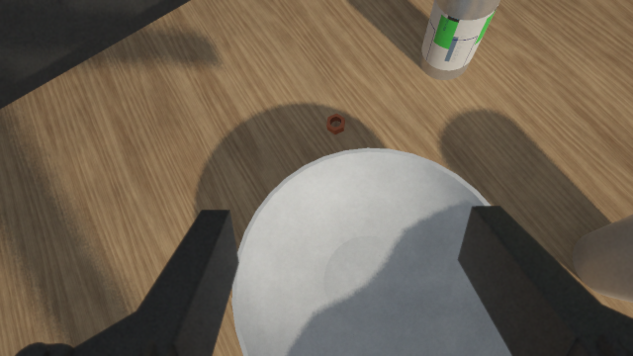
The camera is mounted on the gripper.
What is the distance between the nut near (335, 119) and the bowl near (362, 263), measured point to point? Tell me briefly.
Best guess: 134 millimeters.
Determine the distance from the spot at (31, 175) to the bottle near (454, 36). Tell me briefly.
~431 millimeters
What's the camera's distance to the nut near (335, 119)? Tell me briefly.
Looks like 301 millimeters.
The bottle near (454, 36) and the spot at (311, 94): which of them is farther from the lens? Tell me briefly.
The spot at (311, 94), I'd say.
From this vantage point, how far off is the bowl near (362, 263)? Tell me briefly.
Looks like 258 millimeters.
